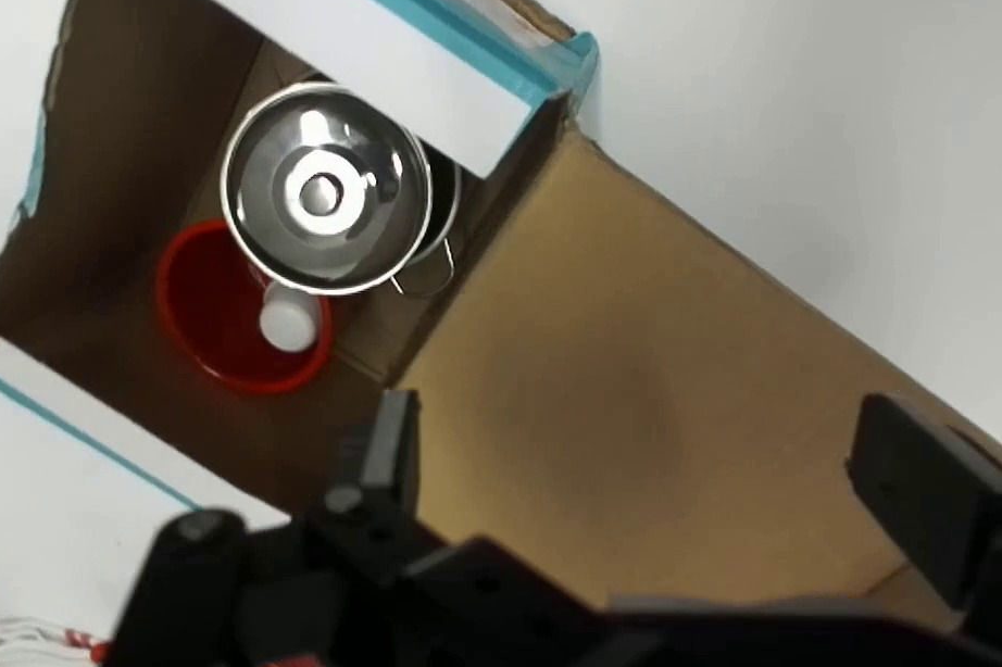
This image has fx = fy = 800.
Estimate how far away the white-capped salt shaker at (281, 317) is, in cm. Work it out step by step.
True size ≈ 3.2 cm
Edges: (261, 310), (320, 331)
Size in the image = sqrt((320 - 261)^2 + (331 - 310)^2) = 63 px
Distance from the camera = focal length * true size / size in the image = 800 * 3.2 / 63 = 40.6 cm
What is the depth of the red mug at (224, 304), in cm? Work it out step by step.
True size ≈ 9.4 cm
Edges: (161, 257), (316, 373)
Size in the image = sqrt((316 - 161)^2 + (373 - 257)^2) = 194 px
Distance from the camera = focal length * true size / size in the image = 800 * 9.4 / 194 = 38.8 cm
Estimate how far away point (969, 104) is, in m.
0.363
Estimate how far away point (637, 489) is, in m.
0.260
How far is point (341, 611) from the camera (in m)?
0.114
